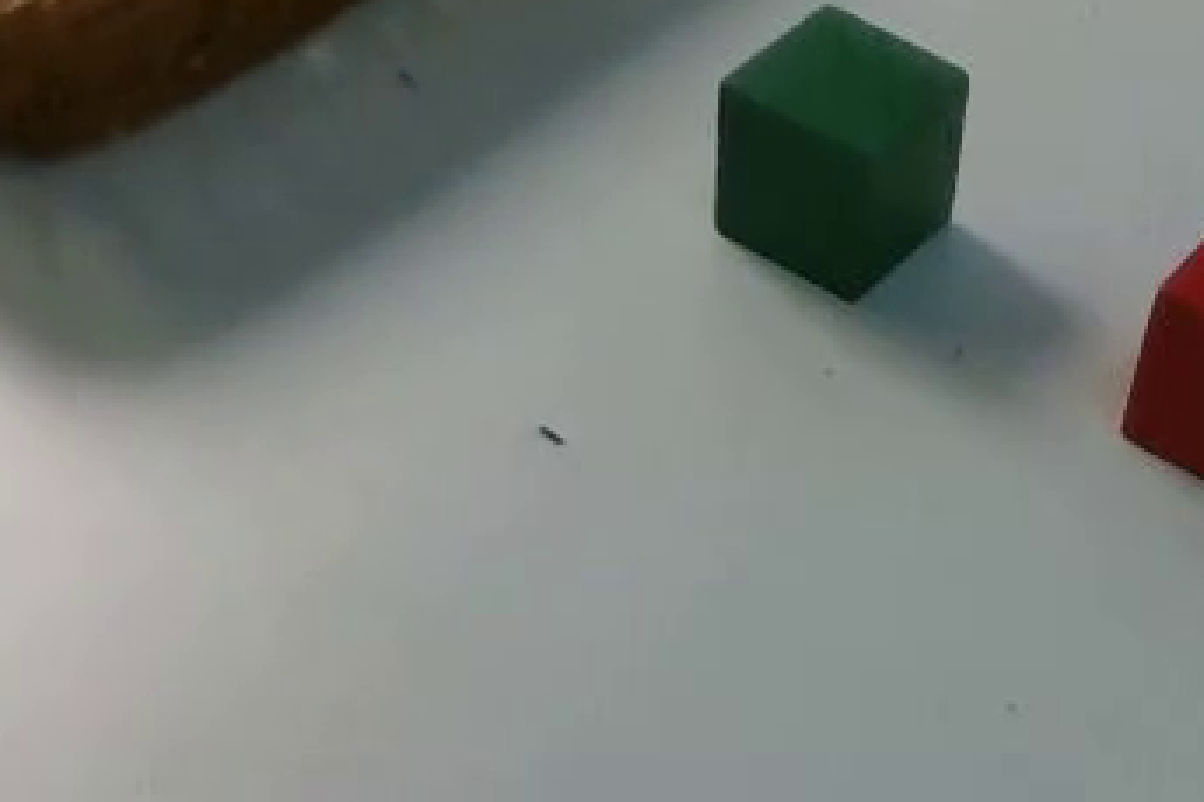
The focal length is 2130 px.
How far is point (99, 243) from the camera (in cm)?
59.0
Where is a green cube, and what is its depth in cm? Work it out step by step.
Pixel: (845, 120)
Opposite edges: (781, 263), (893, 37)
Size in the image = √((893 - 781)² + (263 - 37)²) = 252 px
Actual size ≈ 6.7 cm
Depth = focal length · actual size / size in the image = 2130 · 6.7 / 252 = 56.6 cm
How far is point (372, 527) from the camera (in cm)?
52.7
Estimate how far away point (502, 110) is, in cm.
63.8
